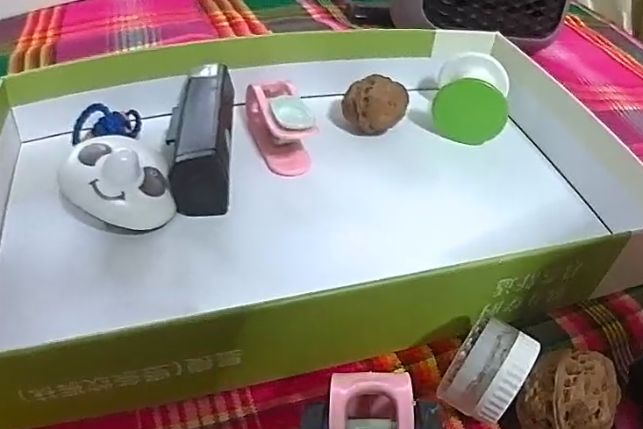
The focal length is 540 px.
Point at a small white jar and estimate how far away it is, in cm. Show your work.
Pixel: (493, 368)
Edge pixels: (463, 414), (514, 327)
Span in pixels = √((514 - 463)² + (414 - 327)²) = 101 px
Real span ≈ 2.6 cm
Depth = focal length · real span / span in pixels = 540 · 2.6 / 101 = 13.9 cm
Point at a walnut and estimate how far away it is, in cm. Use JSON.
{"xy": [569, 399], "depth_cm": 12.8}
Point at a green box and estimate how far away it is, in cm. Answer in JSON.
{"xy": [230, 351], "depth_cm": 12.6}
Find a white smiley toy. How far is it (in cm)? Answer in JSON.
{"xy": [116, 197], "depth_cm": 16.1}
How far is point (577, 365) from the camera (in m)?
0.134
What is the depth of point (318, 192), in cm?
20.1
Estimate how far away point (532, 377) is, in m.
0.139
